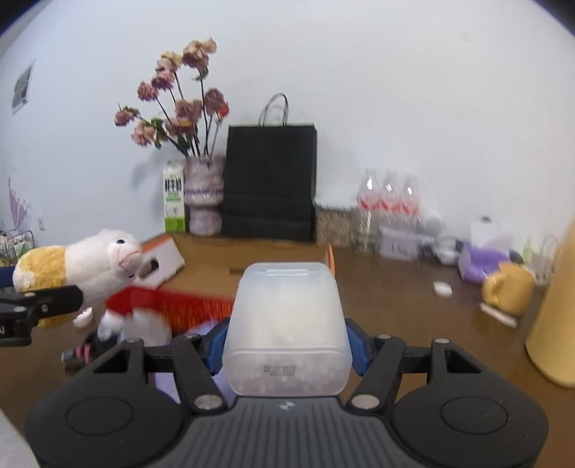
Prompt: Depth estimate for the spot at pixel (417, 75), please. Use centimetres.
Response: 60.2 cm

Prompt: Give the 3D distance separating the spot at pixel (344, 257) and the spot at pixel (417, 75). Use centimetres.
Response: 61.6 cm

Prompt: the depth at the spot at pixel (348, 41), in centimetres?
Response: 60.7 cm

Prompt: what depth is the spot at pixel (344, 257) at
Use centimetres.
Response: 64.5 cm

